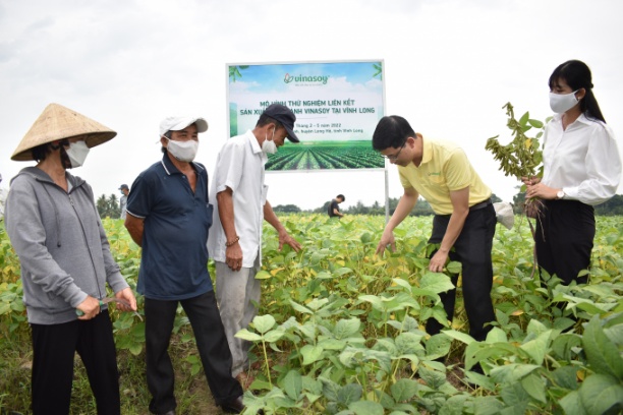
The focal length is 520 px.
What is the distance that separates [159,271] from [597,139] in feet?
7.89

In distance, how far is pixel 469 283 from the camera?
3098 millimetres

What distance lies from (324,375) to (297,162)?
414cm

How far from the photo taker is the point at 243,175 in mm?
3039

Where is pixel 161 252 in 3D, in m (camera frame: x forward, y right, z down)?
(2.72, -0.78, 0.24)

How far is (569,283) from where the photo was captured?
3.05 metres

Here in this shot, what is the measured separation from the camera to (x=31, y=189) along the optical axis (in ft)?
7.14

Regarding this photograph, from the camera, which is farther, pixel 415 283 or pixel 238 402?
pixel 415 283

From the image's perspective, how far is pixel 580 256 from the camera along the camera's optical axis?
2.98 metres

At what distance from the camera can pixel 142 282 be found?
283 centimetres

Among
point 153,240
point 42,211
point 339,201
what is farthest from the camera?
point 339,201

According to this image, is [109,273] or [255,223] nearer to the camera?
[109,273]

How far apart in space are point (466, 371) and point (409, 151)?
5.18ft

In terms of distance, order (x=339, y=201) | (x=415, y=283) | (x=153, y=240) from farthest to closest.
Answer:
(x=339, y=201)
(x=415, y=283)
(x=153, y=240)

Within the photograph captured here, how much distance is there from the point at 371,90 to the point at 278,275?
10.1ft

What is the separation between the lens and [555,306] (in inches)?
120

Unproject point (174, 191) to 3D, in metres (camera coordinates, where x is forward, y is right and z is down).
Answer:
(2.73, -0.71, -0.08)

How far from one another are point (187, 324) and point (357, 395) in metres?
2.36

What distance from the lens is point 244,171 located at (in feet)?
9.94

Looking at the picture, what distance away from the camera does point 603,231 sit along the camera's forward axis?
22.9 ft

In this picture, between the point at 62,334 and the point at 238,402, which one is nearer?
the point at 62,334

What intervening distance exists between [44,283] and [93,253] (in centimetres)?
28

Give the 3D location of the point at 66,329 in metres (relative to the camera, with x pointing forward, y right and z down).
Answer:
(2.27, -1.06, 0.53)
